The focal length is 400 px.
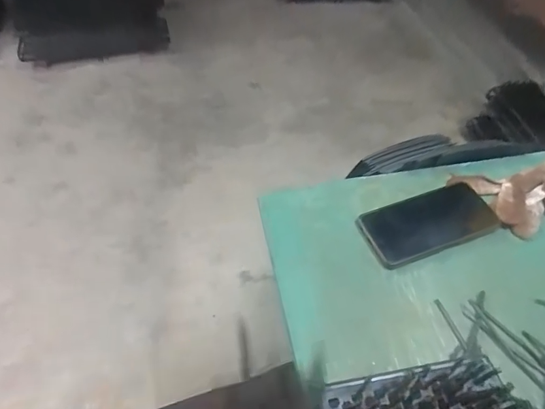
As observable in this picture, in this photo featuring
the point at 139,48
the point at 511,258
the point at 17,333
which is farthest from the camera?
the point at 139,48

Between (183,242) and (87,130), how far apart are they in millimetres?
610

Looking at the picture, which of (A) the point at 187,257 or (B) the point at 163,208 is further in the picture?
(B) the point at 163,208

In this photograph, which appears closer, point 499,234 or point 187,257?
point 499,234

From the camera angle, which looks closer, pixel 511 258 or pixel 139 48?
pixel 511 258

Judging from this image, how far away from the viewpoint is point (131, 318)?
44.45 inches

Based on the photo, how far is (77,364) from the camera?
1.087 meters

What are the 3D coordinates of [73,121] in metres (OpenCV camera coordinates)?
(-0.740, -0.310, 1.480)

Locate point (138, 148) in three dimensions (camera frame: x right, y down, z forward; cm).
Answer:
(-48.1, -20.1, 143.2)

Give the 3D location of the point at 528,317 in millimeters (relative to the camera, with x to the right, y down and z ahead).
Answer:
(268, 119, 417)

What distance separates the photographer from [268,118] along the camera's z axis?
57.28 inches

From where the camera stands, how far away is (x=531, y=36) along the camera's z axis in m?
1.438

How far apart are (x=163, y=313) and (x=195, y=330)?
120 millimetres

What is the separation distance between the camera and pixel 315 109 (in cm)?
148.7

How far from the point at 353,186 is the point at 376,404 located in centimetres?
29.1

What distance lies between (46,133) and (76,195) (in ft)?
1.056

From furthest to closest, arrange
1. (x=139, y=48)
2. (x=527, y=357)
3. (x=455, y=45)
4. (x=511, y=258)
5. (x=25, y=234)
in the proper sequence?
1. (x=139, y=48)
2. (x=455, y=45)
3. (x=25, y=234)
4. (x=511, y=258)
5. (x=527, y=357)

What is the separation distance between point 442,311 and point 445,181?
0.184 metres

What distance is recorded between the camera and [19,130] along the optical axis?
158.7 centimetres

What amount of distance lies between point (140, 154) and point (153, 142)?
6.9 cm

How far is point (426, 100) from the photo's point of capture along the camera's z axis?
59.35 inches

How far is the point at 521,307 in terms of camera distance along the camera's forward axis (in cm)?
42.2

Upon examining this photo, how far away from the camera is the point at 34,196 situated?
1.396 metres
